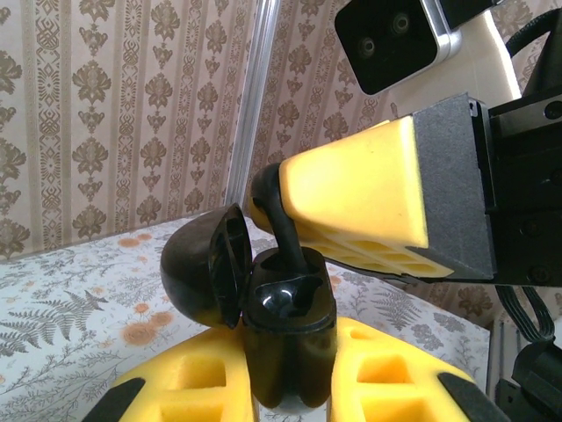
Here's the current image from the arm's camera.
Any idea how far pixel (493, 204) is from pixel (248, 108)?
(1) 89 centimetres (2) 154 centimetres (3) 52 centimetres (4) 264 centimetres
(1) 89 centimetres
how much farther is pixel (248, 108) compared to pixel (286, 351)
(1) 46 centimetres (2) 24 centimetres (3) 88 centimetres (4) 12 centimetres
(3) 88 centimetres
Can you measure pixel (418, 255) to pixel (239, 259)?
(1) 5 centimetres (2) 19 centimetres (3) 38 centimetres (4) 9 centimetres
(1) 5 centimetres
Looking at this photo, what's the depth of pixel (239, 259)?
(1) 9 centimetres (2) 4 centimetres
(1) 9 centimetres
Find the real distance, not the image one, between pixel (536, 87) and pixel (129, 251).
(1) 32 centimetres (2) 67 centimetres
(2) 67 centimetres
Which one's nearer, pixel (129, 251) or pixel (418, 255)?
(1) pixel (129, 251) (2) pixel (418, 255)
(2) pixel (418, 255)
